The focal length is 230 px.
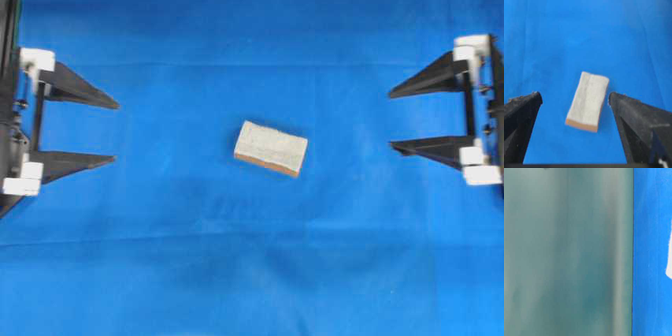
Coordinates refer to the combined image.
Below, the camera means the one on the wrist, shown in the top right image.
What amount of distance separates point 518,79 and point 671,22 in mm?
398

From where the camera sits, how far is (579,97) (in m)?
0.420

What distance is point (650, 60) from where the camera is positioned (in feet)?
1.673

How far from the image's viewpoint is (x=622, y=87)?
468 mm

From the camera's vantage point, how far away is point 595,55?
51.2 cm

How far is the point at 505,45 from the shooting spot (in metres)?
0.518

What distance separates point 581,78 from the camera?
445 millimetres

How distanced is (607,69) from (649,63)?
9.5 centimetres

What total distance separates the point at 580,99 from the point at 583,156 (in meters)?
0.101

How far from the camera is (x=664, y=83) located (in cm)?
47.7

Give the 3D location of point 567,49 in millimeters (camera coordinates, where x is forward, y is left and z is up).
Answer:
(520, 46, 80)

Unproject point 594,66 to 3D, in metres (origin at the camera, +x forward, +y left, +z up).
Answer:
(0.495, -0.013, 0.038)

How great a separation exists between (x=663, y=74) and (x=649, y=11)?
20.2cm

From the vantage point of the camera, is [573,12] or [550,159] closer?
[550,159]

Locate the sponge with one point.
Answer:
[588, 100]

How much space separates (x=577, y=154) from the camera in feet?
1.270

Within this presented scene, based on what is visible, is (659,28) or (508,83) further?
(659,28)

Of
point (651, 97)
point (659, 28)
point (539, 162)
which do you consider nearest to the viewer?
point (539, 162)
